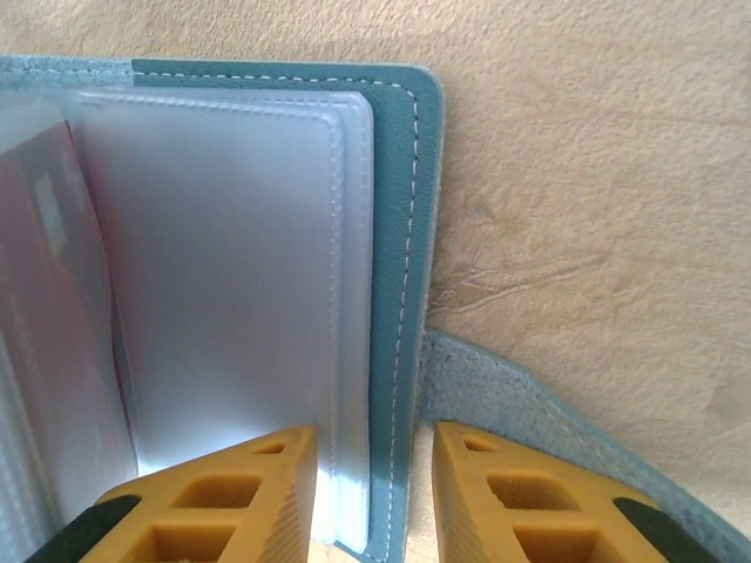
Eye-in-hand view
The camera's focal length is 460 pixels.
For a student exercise: find the displacement, in the gripper frame, from the fingertips to the red credit card @ (47, 293). -> 55 millimetres left; 36 millimetres up; 2 millimetres back
